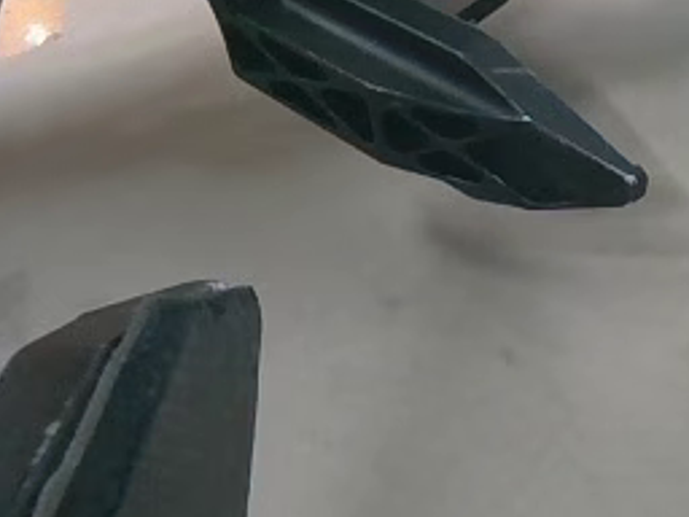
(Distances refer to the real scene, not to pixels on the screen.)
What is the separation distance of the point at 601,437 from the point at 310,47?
7.6 centimetres

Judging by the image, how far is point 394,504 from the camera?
14.6 centimetres

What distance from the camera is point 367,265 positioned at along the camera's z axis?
195 millimetres

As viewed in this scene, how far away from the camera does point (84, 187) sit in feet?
0.90

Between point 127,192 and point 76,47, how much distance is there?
134mm

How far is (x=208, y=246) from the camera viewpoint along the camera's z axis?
0.737 feet

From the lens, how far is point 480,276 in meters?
0.18

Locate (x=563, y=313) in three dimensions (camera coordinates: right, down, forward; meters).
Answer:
(0.035, 0.009, 0.163)

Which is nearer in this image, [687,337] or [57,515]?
[57,515]

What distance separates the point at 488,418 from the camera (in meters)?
0.15

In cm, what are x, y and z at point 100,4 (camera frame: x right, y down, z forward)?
(-9.0, -9.6, 41.1)

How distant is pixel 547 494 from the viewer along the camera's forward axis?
13.7cm

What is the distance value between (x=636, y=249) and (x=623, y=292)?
11 millimetres

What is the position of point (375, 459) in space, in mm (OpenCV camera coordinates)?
(5, 29, 154)

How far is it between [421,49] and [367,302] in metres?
0.05

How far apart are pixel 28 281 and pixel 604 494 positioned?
0.15 meters

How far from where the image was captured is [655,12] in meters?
0.23

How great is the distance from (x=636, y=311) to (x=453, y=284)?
0.114 feet

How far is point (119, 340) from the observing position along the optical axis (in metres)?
0.08
